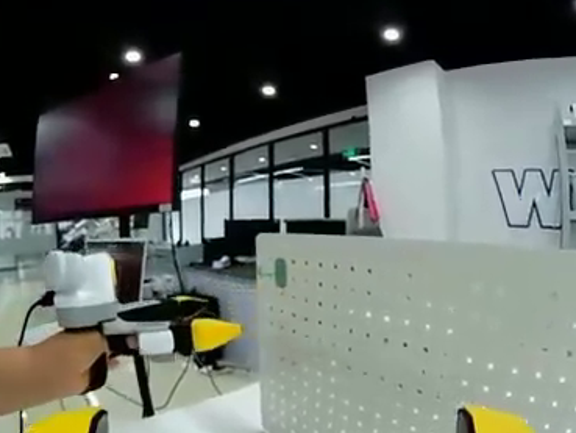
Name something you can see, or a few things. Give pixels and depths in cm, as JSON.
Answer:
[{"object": "pegboard", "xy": [526, 357], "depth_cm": 22.3}]

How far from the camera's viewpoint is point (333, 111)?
13.397 feet

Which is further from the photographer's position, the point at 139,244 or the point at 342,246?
the point at 139,244

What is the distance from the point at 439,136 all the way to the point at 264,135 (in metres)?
3.087

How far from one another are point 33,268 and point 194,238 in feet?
9.677

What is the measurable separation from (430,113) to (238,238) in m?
2.025

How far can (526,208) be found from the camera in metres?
2.075

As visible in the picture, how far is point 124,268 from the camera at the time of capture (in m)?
0.779

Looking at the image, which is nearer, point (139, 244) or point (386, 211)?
point (139, 244)

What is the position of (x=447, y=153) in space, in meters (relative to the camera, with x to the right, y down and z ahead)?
(1.274, -0.535, 2.415)

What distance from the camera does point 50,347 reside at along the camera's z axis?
0.773 ft

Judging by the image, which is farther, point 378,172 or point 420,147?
point 378,172

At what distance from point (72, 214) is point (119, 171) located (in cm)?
21.7

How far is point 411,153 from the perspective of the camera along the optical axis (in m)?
2.577

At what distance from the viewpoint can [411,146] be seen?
2.574 m

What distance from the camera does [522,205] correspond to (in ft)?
6.906

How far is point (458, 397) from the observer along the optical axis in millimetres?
270

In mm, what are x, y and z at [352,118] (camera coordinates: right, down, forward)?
(784, -1228, 3906)
